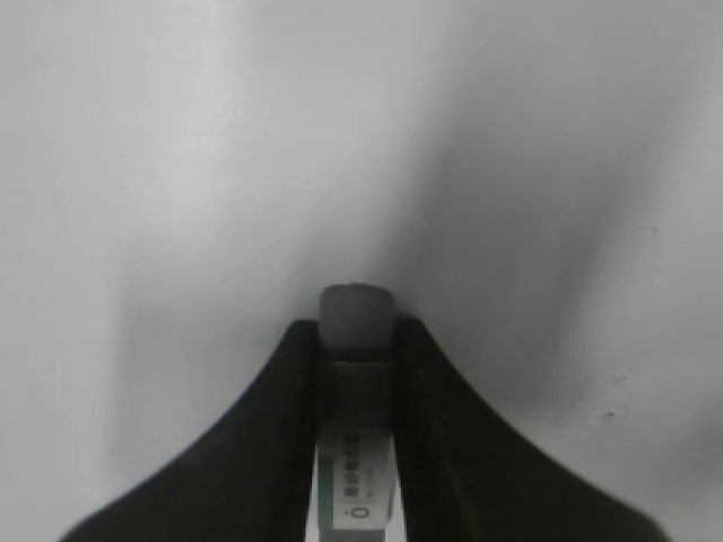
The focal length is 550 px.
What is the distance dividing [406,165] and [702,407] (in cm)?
8.7

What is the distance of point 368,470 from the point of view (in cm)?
11.6

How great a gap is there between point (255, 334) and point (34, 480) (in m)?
0.064

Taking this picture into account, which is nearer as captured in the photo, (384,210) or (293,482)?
(293,482)

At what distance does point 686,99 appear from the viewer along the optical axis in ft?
0.314

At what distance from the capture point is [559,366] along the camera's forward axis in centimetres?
11.8

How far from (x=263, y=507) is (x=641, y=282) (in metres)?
0.086

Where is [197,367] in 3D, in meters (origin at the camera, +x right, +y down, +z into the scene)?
(-0.035, 0.024, 0.116)

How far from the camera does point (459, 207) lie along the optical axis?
0.103m

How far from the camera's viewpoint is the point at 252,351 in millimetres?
115

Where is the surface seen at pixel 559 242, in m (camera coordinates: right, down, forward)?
(0.038, -0.002, 0.107)

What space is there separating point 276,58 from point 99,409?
0.083 m

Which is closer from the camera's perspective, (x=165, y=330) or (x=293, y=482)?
(x=293, y=482)

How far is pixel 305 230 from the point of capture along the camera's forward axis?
0.343ft

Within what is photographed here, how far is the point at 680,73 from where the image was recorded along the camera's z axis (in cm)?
9.4

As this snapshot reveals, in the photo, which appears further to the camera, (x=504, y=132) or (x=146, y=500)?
(x=504, y=132)

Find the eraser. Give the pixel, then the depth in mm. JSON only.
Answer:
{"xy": [356, 311], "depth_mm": 109}

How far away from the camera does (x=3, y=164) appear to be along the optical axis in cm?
9.8
